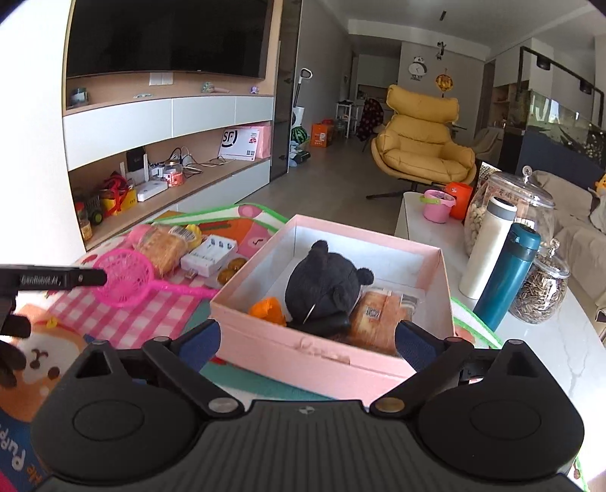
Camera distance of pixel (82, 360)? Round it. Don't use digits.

six centimetres

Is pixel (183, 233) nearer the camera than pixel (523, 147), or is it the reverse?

pixel (183, 233)

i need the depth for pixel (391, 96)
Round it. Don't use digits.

two hundred seven centimetres

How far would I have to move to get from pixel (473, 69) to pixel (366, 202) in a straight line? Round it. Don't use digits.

four hundred sixty-four centimetres

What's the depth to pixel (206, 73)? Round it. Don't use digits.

one hundred thirty-five centimetres

